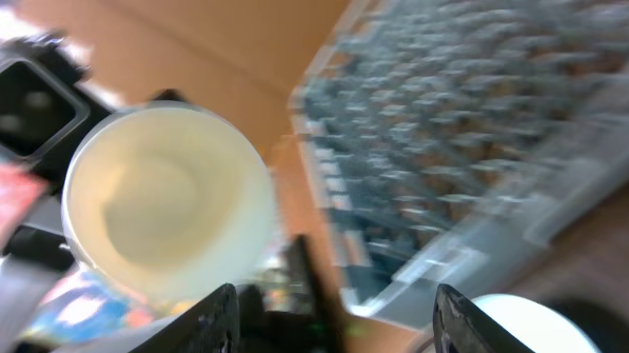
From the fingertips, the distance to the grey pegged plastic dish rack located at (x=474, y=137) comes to 37 cm.
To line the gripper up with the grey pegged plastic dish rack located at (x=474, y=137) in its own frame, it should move 17 cm right and 4 cm down.
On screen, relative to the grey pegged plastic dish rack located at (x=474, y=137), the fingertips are lower.
